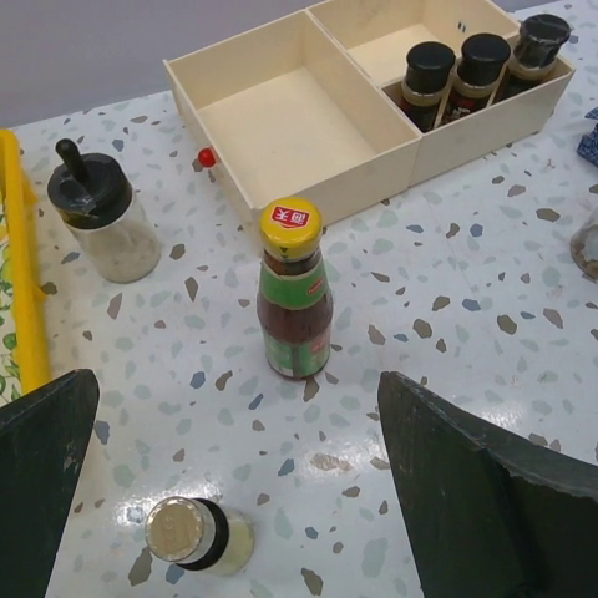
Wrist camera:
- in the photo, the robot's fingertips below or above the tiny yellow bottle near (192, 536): Above
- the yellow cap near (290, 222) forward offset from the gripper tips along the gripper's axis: 11.6 cm
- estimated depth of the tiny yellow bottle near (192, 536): 21.9 cm
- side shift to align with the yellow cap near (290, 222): Right 2.3 cm
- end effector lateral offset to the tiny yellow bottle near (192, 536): Left 2.4 cm
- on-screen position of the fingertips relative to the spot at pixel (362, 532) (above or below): Above
